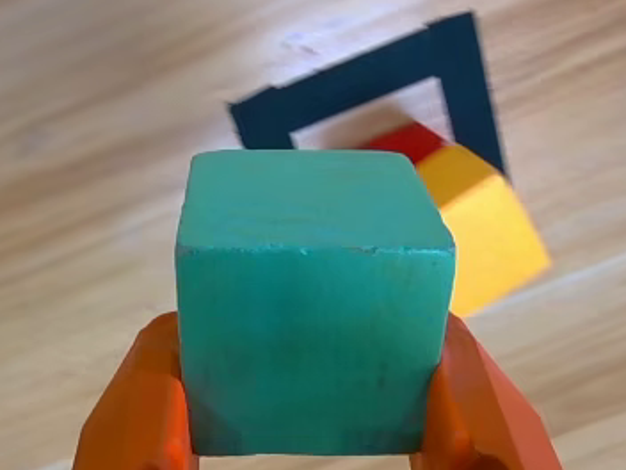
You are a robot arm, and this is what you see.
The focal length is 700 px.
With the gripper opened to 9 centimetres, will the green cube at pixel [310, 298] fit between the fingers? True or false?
True.

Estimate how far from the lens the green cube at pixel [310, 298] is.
10.2 centimetres.

